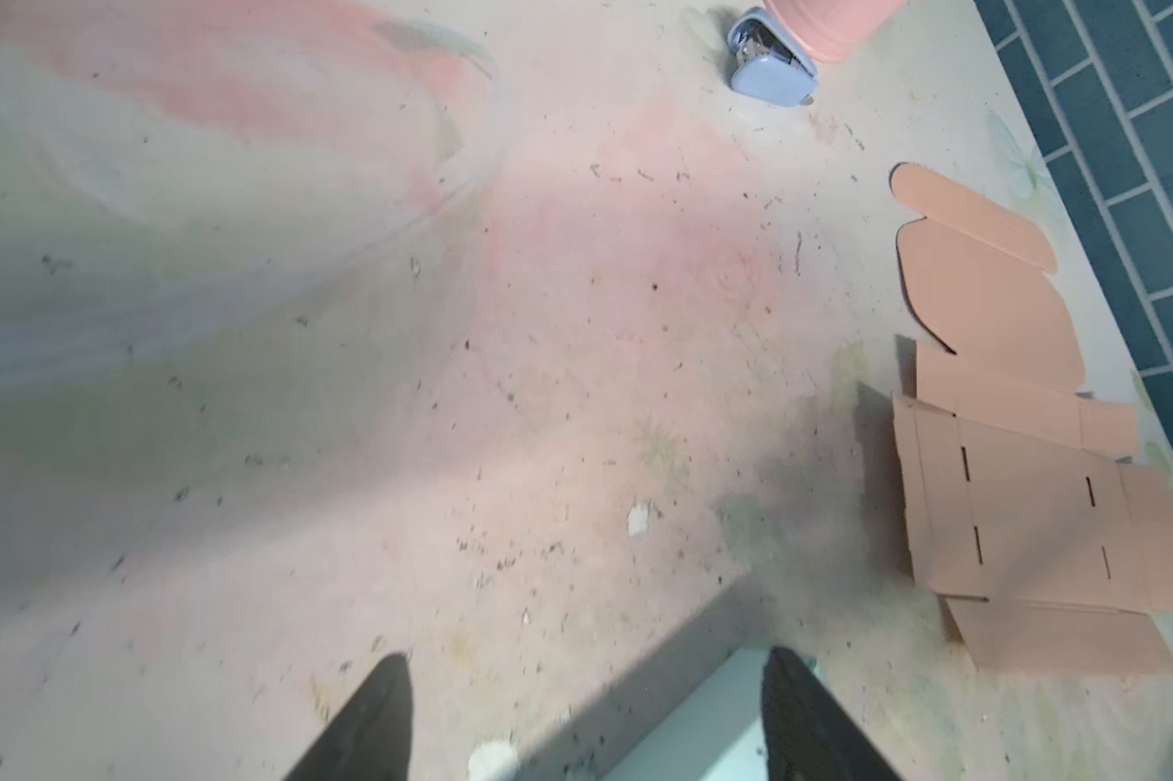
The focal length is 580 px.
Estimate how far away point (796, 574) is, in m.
0.285
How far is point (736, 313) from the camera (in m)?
0.315
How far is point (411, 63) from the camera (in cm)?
26.6
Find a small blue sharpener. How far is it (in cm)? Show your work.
Location: (776, 73)
Endpoints: (729, 29), (804, 103)
Apparent size = √((804 − 729)² + (103 − 29)²) = 105 px
Real size ≈ 6.5 cm
Depth = focal length × real size ÷ apparent size = 580 × 6.5 ÷ 105 = 35.9 cm
